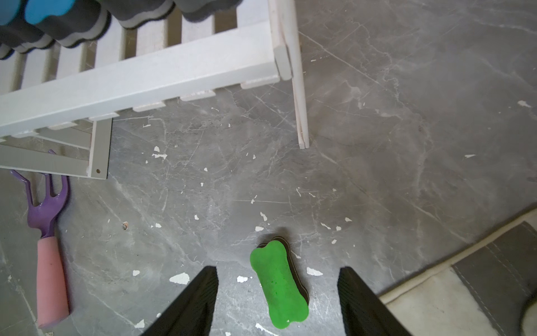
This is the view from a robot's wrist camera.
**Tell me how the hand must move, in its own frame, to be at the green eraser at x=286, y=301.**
right 0.4 inches / down 3.8 inches / forward 1.8 inches

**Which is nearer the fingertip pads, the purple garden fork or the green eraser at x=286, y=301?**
green eraser

